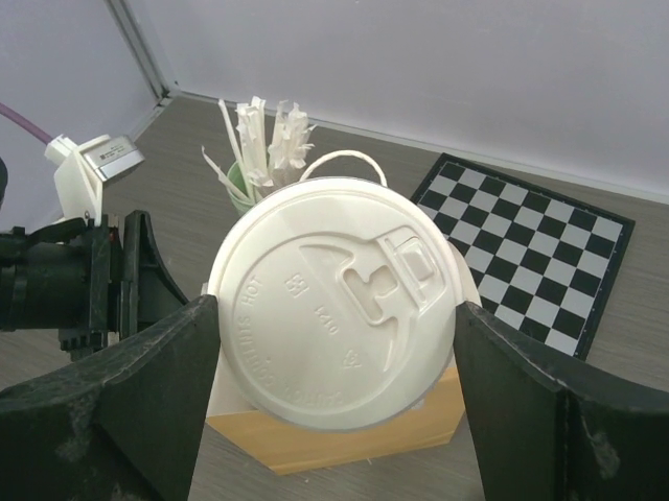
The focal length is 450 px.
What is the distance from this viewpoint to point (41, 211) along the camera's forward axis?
85.9 cm

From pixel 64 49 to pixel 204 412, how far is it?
907mm

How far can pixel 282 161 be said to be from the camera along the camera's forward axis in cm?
51.8

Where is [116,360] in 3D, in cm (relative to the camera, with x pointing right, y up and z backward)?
(-4.4, -2.3, -9.3)

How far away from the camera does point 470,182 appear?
738 millimetres

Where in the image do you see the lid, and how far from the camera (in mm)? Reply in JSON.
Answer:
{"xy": [337, 271], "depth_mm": 145}

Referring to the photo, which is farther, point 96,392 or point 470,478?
point 470,478

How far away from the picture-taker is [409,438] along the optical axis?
48.7 centimetres

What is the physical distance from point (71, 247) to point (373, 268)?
0.800ft

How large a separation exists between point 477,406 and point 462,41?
668mm

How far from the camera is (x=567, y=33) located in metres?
0.599

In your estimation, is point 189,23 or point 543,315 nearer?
point 543,315

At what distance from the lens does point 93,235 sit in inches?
11.58

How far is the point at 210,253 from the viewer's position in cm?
73.6

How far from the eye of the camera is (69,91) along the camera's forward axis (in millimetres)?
845

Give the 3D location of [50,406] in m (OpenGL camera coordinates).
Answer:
(-0.040, -0.022, -0.064)

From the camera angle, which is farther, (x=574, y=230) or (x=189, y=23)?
(x=189, y=23)

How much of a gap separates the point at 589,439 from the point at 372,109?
2.695ft
